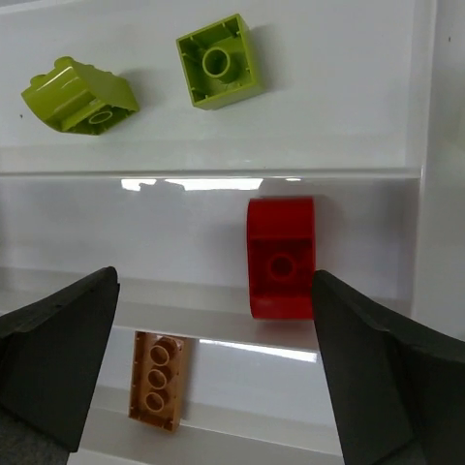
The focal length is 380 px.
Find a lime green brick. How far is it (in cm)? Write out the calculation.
Position in the image: (217, 58)
Endpoints: (184, 72), (253, 54)
Span in pixels = sqrt((253 - 184)^2 + (72 - 54)^2) = 71 px
Actual span: about 3.3 cm
Depth = focal length * actual span / span in pixels = 380 * 3.3 / 71 = 17.7 cm
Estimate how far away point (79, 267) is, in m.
0.24
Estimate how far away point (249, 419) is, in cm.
22.6
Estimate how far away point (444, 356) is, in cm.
6.7
